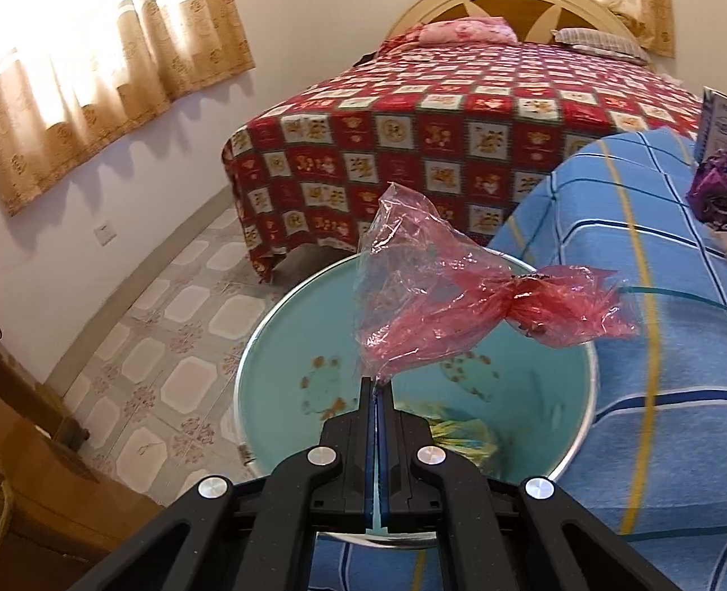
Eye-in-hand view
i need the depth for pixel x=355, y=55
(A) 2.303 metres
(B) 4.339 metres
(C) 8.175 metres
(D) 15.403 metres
(A) 2.303 metres
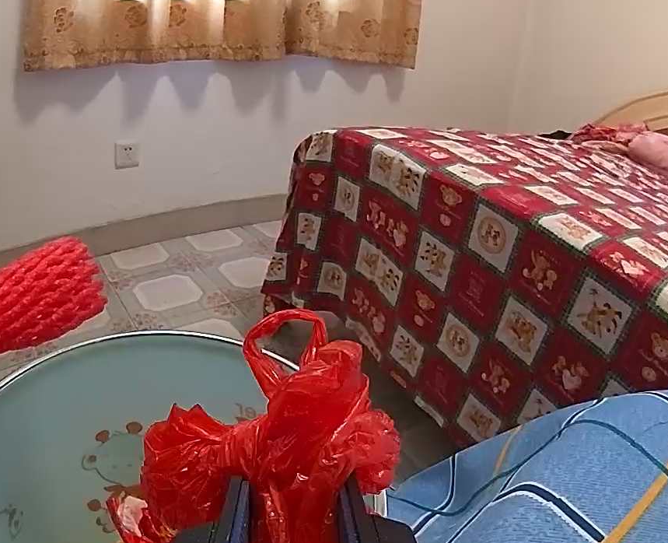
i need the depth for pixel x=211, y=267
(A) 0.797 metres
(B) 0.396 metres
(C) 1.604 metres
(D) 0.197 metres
(C) 1.604 metres
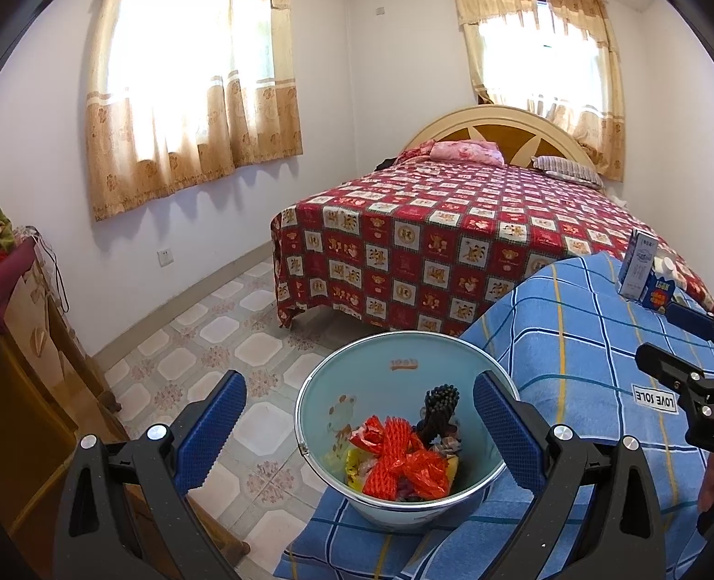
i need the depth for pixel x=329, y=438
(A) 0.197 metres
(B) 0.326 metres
(B) 0.326 metres
